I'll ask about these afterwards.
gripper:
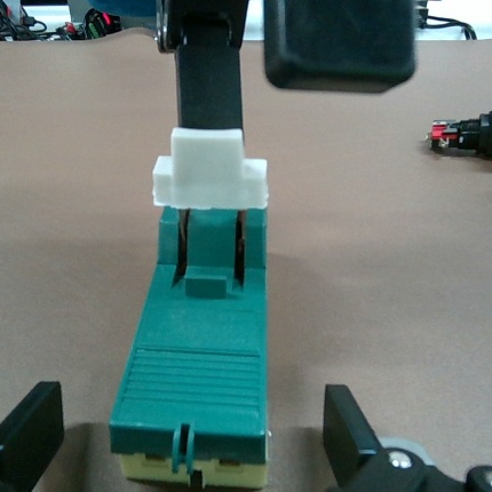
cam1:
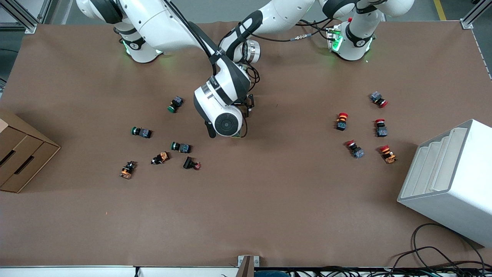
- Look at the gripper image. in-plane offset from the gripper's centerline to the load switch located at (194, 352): right by 0.002 meters / up by 0.031 meters
